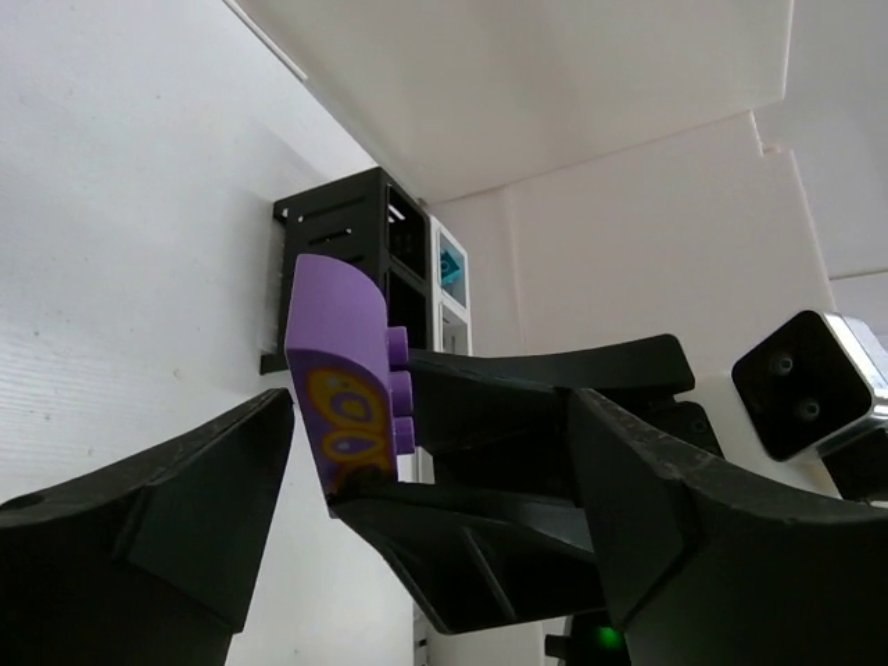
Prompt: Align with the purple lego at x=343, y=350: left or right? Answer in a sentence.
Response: Measured against the claw, the purple lego at x=343, y=350 lies left.

